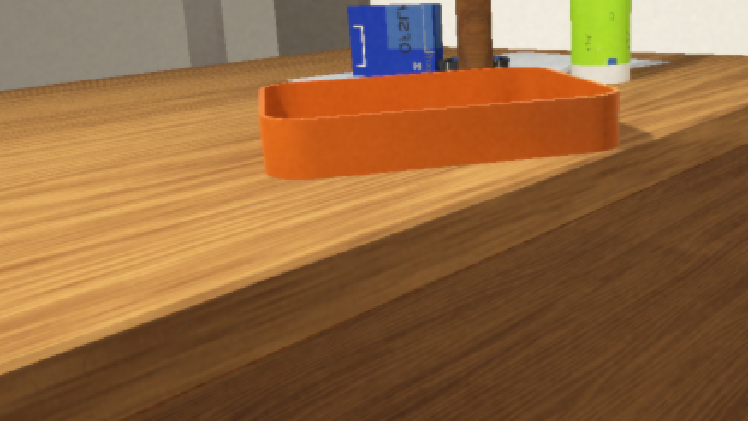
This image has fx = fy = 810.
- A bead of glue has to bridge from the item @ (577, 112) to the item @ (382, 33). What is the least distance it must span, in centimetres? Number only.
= 19.6
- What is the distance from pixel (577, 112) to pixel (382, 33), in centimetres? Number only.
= 38.8
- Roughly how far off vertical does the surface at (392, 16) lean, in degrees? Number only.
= 0
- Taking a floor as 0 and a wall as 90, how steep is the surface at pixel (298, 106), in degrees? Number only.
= 90
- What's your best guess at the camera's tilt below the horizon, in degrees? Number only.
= 16
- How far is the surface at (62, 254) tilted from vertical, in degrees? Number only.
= 90
